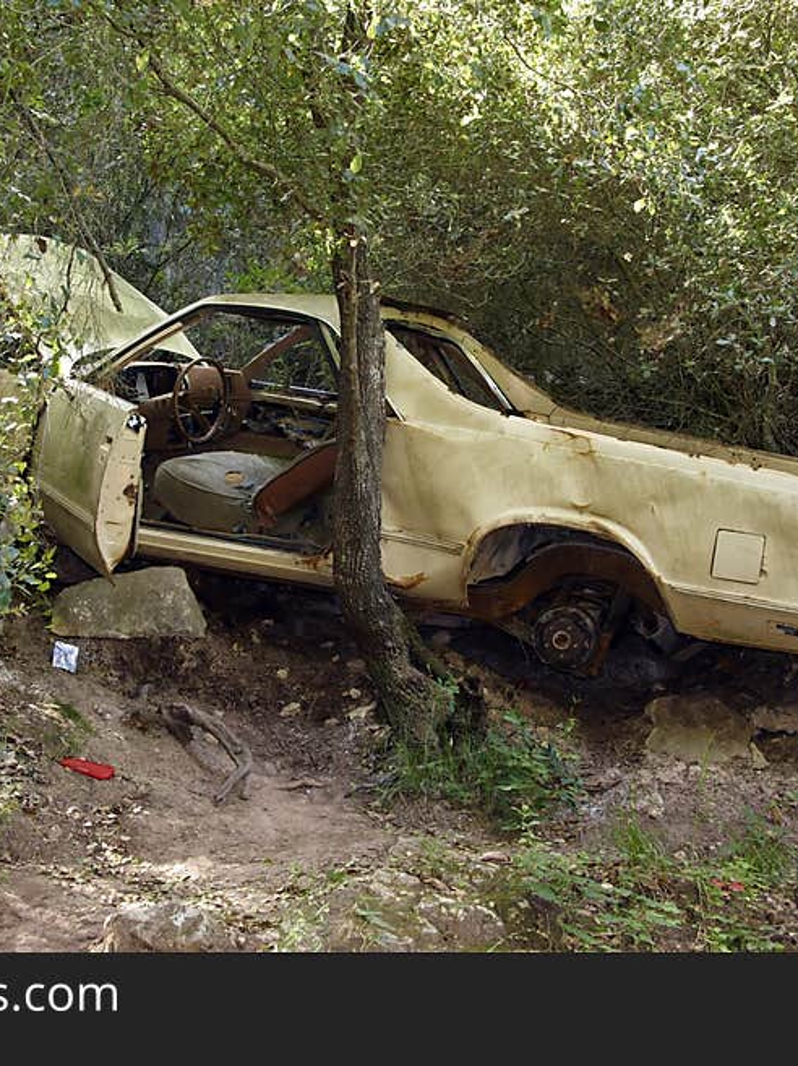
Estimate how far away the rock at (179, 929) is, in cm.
365.2
